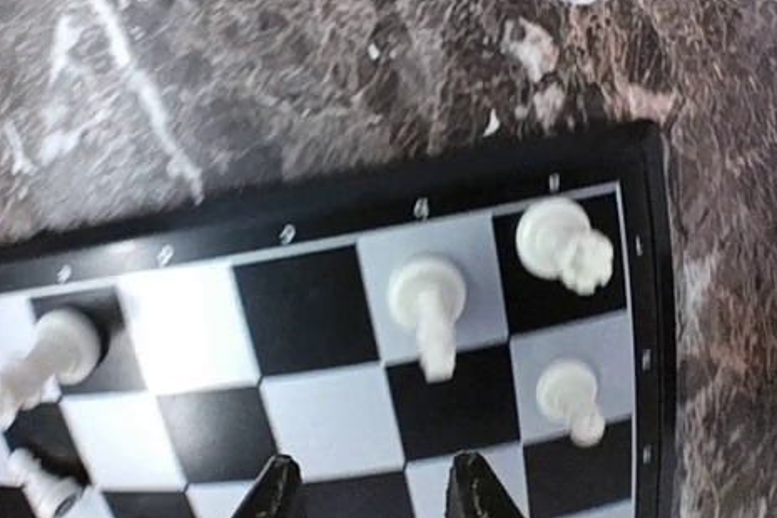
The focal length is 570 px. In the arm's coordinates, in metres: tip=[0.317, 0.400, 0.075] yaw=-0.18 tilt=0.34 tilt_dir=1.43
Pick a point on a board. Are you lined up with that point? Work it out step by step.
Board: at (258, 346)
Going straight down, the gripper lands at: (378, 381)
Error right in the picture ≈ -0.030 m
Error up in the picture ≈ 0.009 m
Picture right, in the arm's axes = (cos(yaw), sin(yaw)) = (cos(-0.18), sin(-0.18)) = (0.984, -0.179)
Picture up, in the arm's axes = (-sin(yaw), cos(yaw)) = (0.179, 0.984)
Move = error right × picture right + error up × picture up = -0.030 × (0.984, -0.179) + 0.009 × (0.179, 0.984) = (-0.028, 0.014) m
Target = tip + move = (0.317, 0.400) + (-0.028, 0.014) = (0.289, 0.414) m
Length of the move = √((-0.028)² + 0.014²) = 0.031 m
Lined up (within 0.02 m)? 0.031 ≥ 0.02, so no
